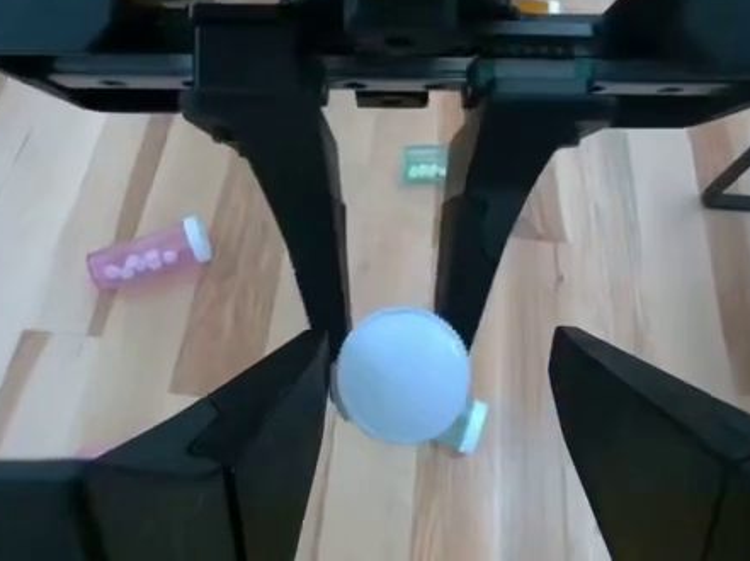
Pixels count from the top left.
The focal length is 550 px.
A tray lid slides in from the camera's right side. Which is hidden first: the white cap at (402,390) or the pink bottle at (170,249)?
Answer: The white cap.
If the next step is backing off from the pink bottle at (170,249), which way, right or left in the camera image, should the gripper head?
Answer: Right.
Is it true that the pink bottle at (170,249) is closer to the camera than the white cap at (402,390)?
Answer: No.
